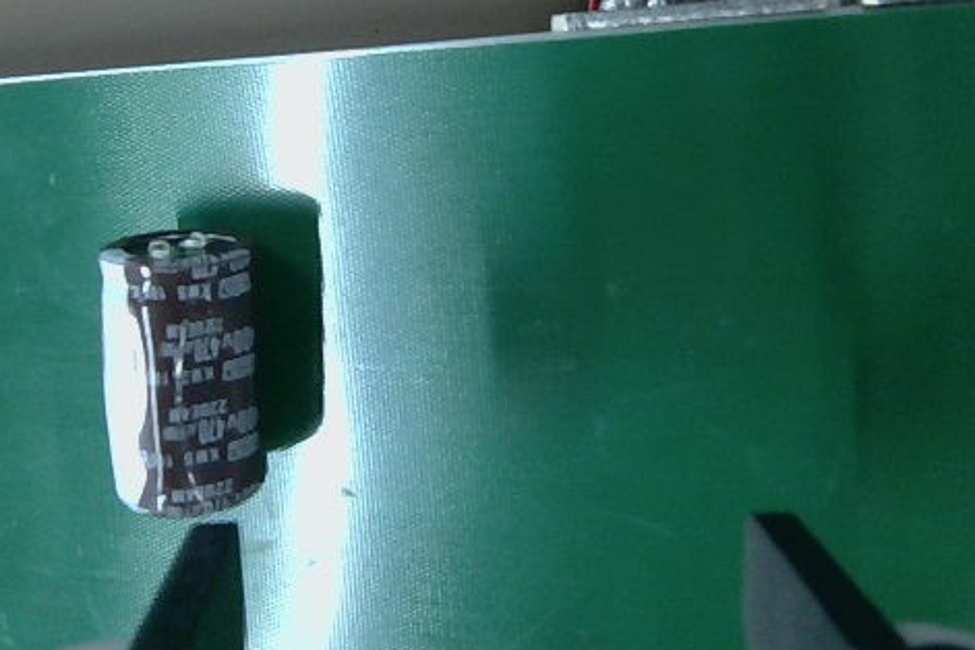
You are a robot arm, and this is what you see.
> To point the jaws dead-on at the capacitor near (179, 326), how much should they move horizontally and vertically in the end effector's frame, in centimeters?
5.8 centimeters left / 3.2 centimeters up
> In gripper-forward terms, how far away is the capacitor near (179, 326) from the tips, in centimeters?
2.7 centimeters
